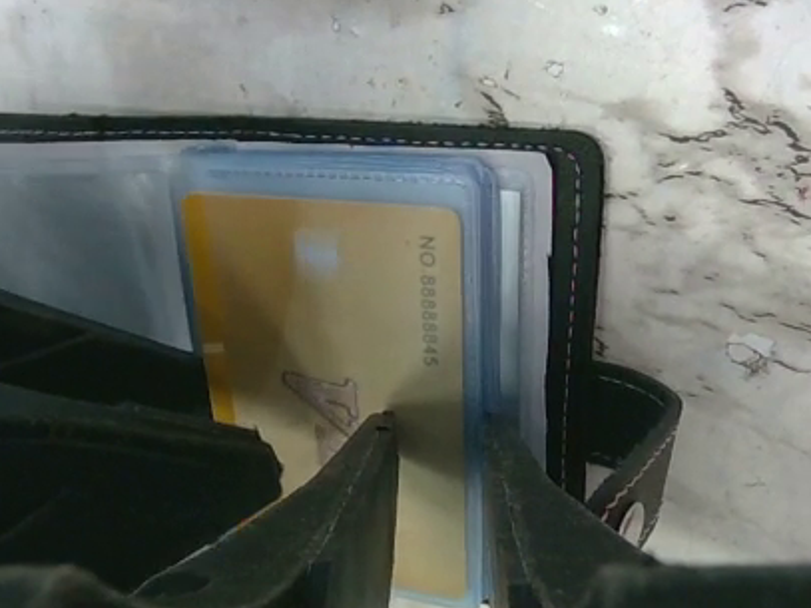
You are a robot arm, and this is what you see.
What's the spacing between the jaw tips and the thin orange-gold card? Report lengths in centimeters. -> 3.0 cm in a straight line.
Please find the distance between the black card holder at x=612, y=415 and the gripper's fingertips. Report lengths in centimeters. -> It measures 3.3 cm.
